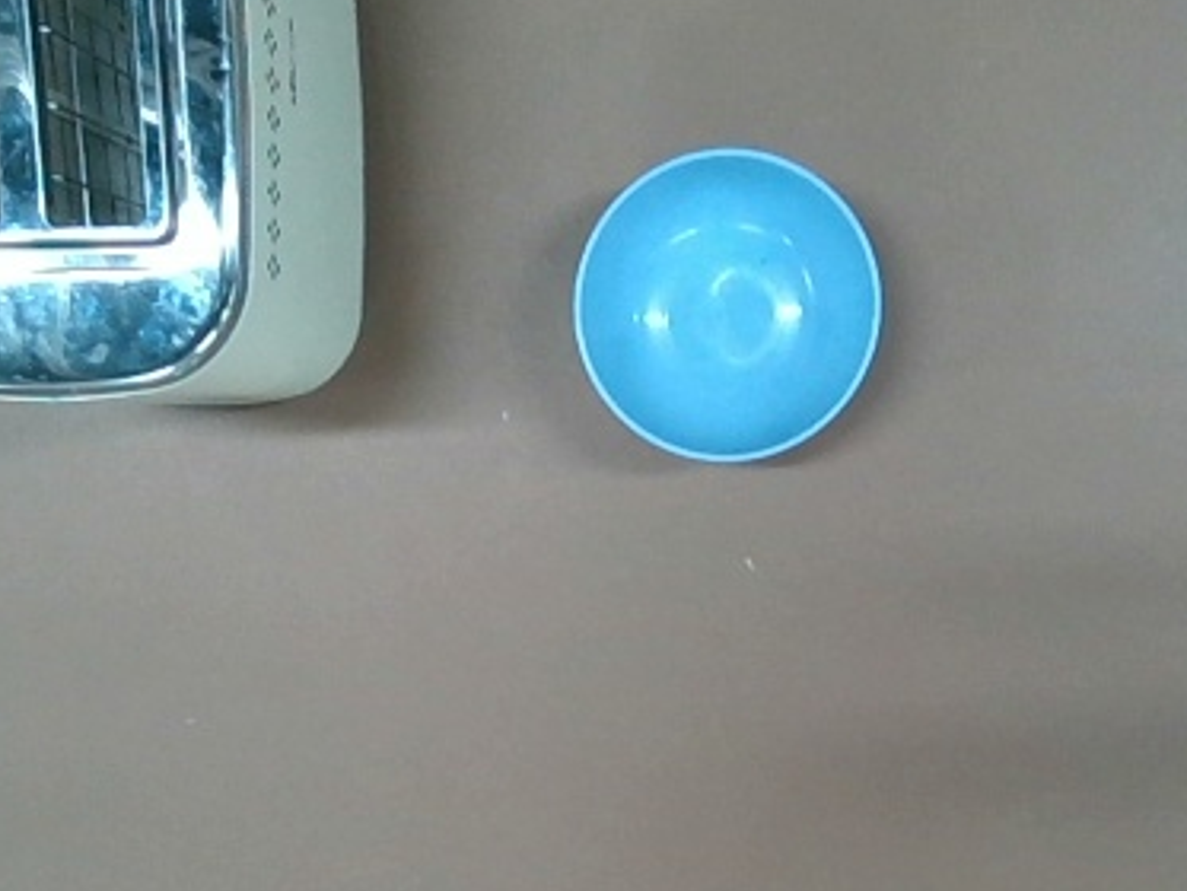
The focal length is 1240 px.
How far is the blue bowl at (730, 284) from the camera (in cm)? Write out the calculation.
Physical span ≈ 13.6 cm
Opposite edges: (728, 151), (728, 459)
Apparent span = 459 - 151 = 308 px
Distance = focal length * physical span / apparent span = 1240 * 13.6 / 308 = 54.8 cm
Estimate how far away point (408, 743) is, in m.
0.64
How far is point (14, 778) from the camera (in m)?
0.65
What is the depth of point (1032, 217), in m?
0.58
